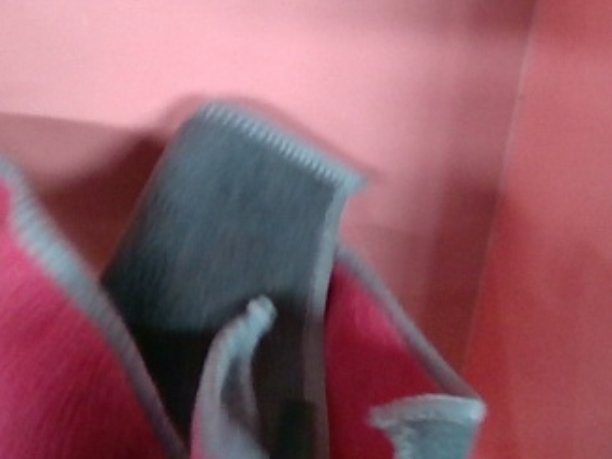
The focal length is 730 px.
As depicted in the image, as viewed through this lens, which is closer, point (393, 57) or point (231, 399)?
point (231, 399)

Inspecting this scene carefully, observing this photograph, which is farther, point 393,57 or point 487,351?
point 487,351

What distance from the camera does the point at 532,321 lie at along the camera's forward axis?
22.2 cm

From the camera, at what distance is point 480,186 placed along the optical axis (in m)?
0.237

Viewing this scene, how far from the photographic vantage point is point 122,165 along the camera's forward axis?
217mm

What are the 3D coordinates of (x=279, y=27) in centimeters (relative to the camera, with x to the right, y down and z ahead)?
(-0.7, -5.7, 20.1)

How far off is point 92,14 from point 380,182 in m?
0.100

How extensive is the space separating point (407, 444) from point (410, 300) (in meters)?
0.100

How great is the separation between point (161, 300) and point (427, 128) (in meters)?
0.096

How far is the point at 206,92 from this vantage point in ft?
0.683

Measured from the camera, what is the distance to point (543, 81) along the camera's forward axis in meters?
0.207

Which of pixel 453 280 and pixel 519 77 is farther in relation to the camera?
pixel 453 280

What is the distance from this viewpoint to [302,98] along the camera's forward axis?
0.213 metres

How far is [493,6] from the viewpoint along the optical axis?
0.672 ft

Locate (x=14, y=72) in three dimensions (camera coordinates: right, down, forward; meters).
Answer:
(-0.081, -0.044, 0.198)

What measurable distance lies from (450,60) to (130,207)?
10.7 centimetres

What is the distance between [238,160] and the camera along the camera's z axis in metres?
0.194
